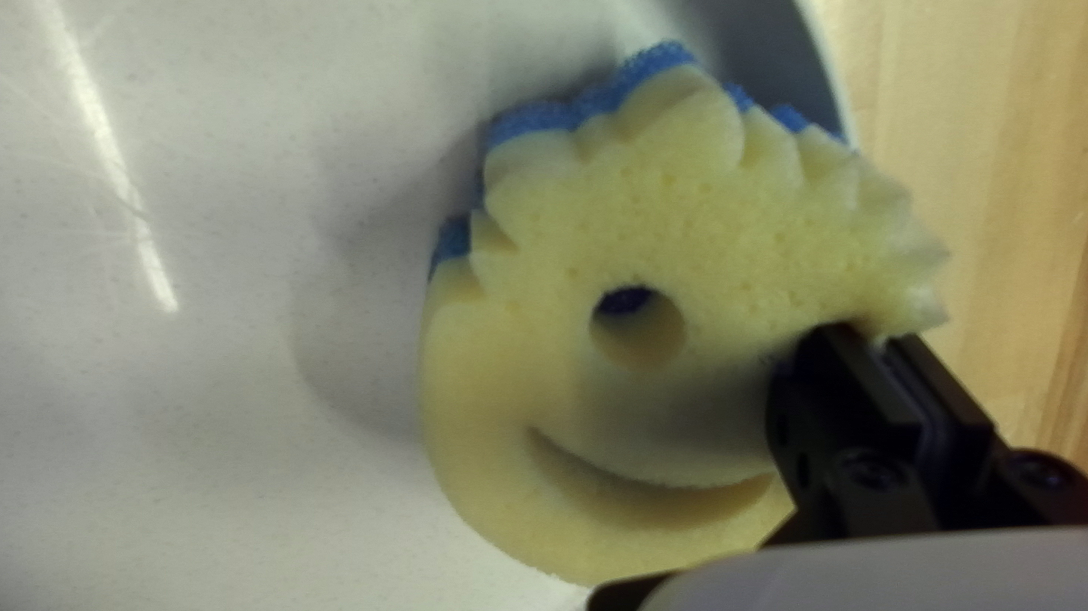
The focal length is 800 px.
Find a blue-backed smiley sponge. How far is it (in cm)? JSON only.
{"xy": [687, 228], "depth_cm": 13.5}
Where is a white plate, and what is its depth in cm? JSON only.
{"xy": [148, 571], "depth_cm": 19.3}
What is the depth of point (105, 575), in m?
0.19
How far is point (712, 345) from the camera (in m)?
0.15
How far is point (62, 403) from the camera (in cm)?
16.7
